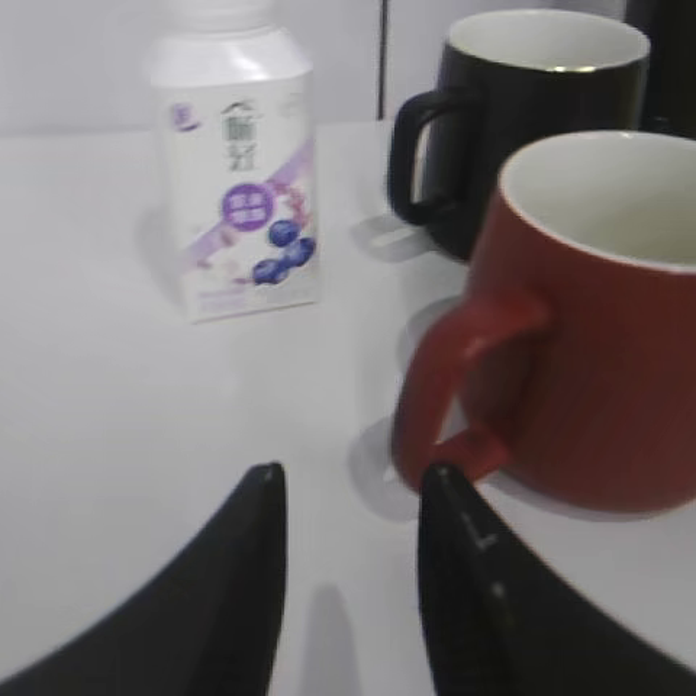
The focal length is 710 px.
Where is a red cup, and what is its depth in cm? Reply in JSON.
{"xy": [612, 351], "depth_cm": 17.0}
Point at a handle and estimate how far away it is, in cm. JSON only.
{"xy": [476, 326], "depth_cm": 17.3}
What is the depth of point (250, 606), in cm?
8.2
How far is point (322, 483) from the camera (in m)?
0.21
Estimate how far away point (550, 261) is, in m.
0.17
